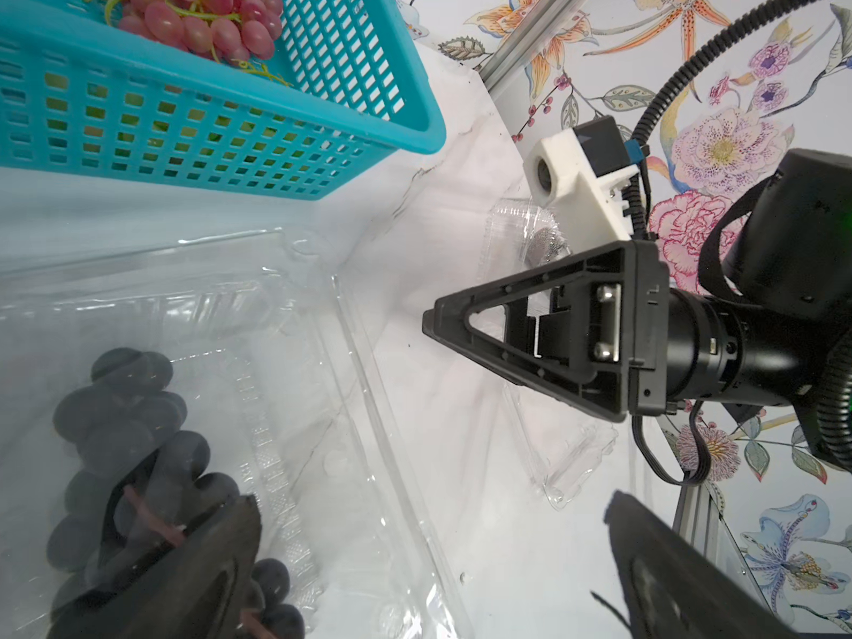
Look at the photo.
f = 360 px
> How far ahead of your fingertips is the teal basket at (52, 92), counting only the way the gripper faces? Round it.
9 cm
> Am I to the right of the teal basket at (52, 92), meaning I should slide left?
yes
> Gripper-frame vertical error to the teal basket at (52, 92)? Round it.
up: 10 cm
